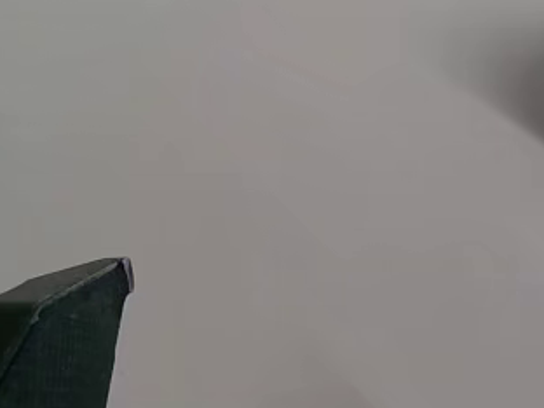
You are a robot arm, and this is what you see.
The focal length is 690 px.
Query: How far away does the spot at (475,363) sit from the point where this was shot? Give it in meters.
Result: 0.149 m.
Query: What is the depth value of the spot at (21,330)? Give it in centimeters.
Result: 7.3 cm.
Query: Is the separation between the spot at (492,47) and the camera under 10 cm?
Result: No.
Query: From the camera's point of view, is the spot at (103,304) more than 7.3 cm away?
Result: Yes.
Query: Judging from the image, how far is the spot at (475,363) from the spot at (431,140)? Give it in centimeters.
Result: 9.6 cm.
